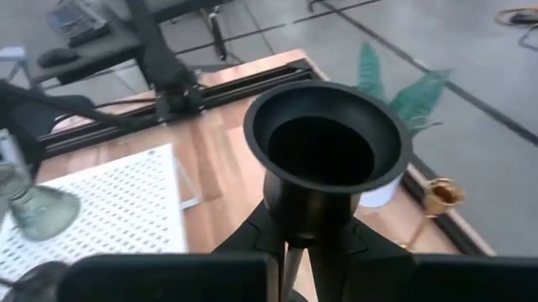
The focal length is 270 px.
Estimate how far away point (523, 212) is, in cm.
134.5
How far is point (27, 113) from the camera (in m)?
0.681
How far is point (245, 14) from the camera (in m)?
3.510
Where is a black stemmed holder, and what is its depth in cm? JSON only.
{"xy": [328, 137], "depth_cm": 9.2}
